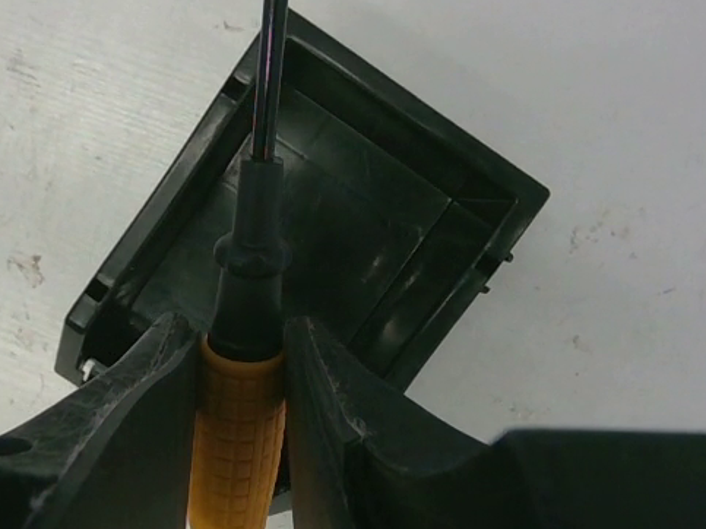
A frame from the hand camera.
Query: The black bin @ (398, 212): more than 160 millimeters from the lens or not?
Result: yes
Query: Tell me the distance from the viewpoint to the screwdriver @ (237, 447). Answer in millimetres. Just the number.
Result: 139
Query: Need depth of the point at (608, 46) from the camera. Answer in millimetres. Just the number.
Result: 315
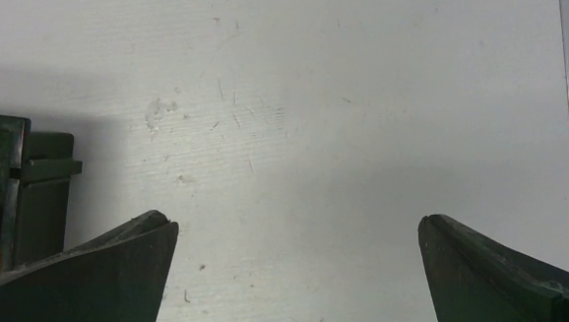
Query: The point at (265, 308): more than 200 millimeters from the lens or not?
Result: yes
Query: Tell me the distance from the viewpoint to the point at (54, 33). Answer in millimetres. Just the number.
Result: 345
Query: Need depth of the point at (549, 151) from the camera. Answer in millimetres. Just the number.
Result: 338
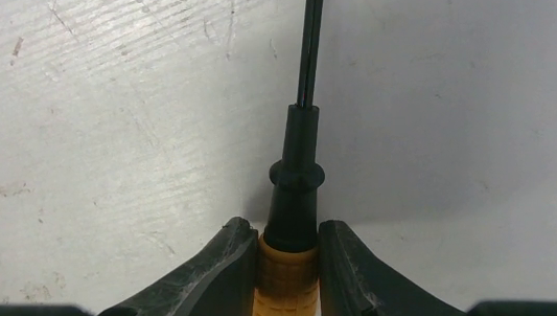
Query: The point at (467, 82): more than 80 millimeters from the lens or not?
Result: yes
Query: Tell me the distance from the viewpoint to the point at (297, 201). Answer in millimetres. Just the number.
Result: 132
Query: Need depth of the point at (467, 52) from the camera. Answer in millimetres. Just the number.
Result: 131
